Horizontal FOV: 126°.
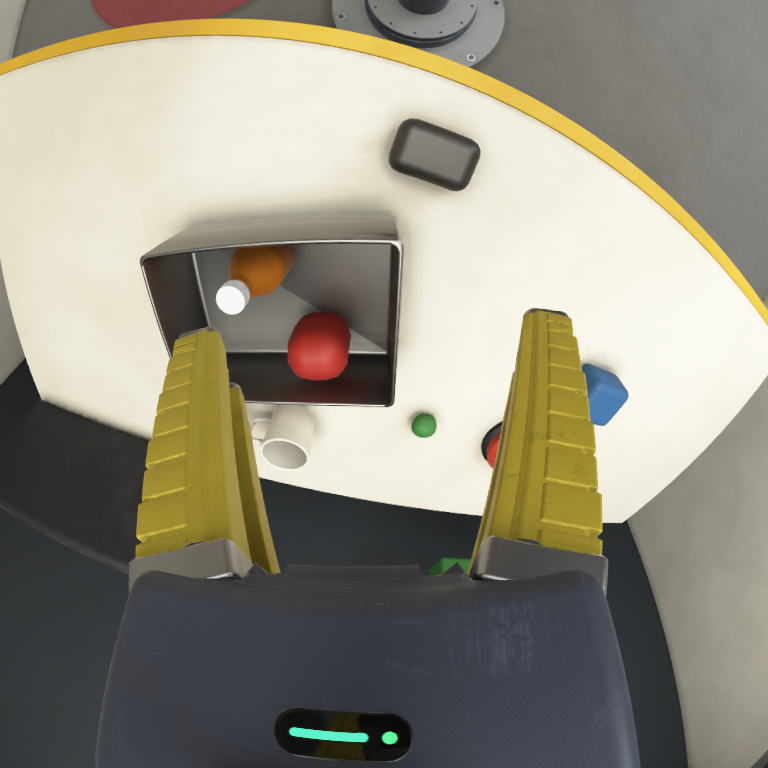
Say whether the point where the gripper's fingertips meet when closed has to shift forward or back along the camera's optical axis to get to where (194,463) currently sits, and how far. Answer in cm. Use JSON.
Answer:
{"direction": "back", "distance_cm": 7.1}

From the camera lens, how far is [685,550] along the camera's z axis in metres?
1.44

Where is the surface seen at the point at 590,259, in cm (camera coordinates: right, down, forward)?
(30.5, -18.4, 43.1)

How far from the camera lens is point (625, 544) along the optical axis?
6.013 ft

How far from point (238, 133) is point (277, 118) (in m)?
0.05

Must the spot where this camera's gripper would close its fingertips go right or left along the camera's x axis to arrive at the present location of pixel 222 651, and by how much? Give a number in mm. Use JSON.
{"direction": "left", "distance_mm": 20}

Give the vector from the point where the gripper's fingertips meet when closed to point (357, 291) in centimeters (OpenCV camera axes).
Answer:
(-3.1, -11.6, 32.4)

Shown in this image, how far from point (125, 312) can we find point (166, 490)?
59.3cm

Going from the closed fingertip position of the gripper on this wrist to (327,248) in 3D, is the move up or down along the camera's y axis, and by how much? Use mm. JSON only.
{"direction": "up", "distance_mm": 166}

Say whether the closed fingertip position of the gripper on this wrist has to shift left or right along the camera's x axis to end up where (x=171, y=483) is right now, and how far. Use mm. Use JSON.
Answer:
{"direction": "left", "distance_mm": 45}

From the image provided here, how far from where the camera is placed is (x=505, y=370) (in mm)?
564

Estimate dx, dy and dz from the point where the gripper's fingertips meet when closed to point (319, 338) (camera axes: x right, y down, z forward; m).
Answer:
(-0.073, -0.044, 0.268)

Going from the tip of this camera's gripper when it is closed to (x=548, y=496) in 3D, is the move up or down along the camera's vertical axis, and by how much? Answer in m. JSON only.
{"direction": "down", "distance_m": 0.034}

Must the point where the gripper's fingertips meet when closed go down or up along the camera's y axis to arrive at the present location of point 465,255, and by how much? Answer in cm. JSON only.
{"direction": "up", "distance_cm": 16.2}

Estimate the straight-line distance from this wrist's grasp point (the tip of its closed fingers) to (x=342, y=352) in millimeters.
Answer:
287

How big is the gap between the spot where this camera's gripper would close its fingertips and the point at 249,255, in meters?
0.28

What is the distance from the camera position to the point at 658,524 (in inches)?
68.11

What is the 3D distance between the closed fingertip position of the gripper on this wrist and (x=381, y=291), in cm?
34.4

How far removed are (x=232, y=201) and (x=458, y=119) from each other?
303 millimetres

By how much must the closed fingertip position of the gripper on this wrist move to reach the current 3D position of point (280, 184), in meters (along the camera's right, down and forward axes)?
(-0.125, -0.239, 0.230)
